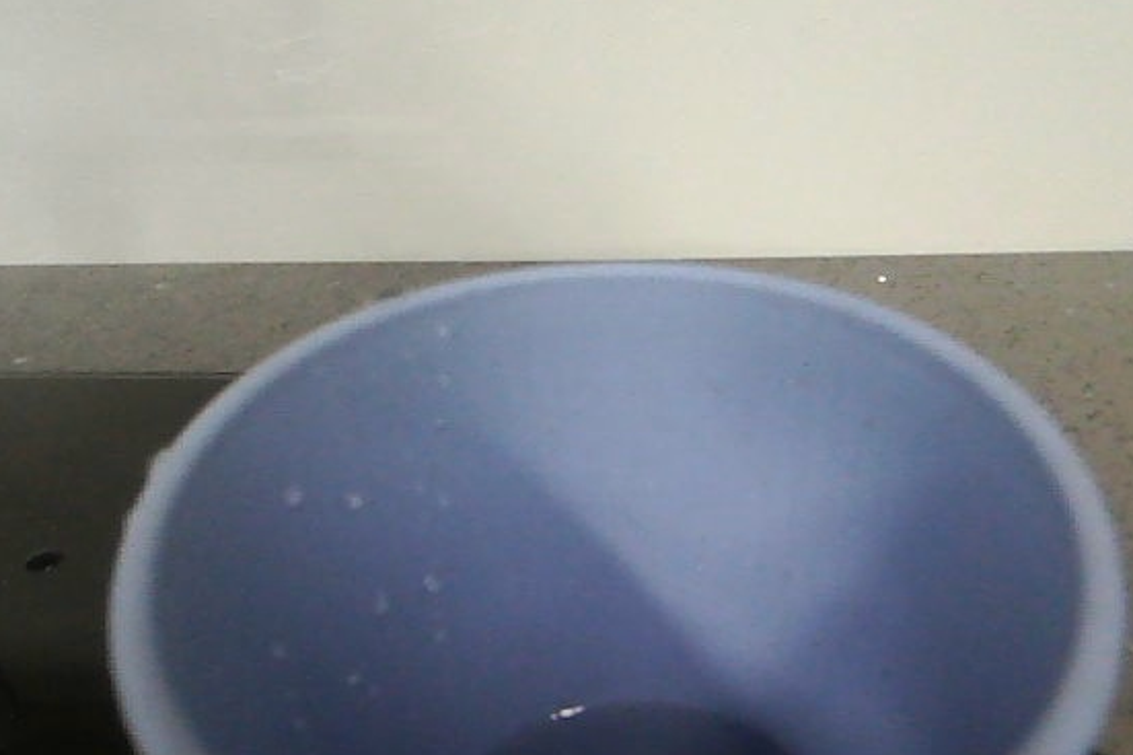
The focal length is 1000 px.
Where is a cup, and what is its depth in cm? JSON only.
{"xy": [574, 609], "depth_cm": 12.2}
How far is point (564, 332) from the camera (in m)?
0.11
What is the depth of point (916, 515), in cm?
9.7
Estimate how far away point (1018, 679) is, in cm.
8.0
